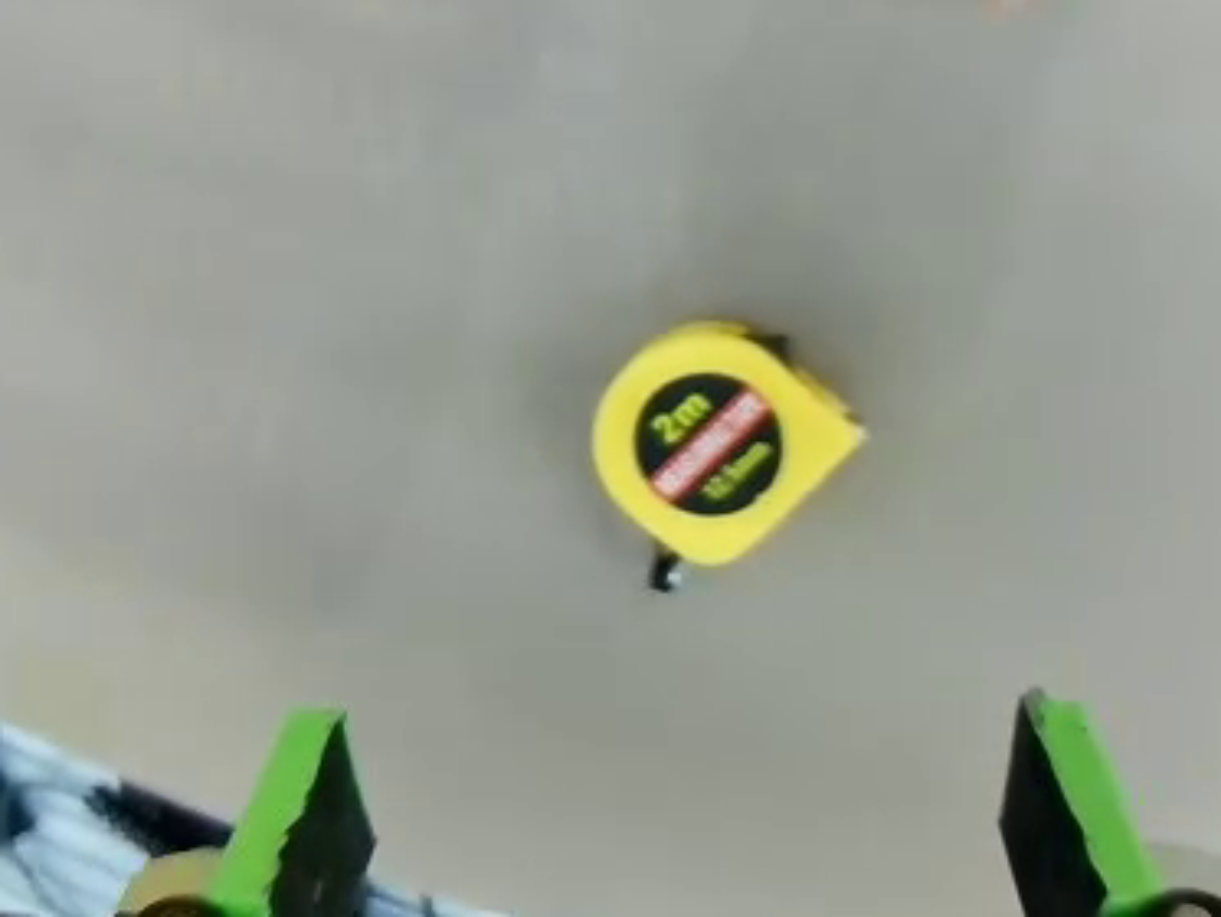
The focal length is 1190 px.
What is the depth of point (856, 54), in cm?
29.6
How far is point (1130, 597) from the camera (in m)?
0.331
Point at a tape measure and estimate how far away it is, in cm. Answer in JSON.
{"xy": [715, 433], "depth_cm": 30.5}
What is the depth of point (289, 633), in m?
0.360
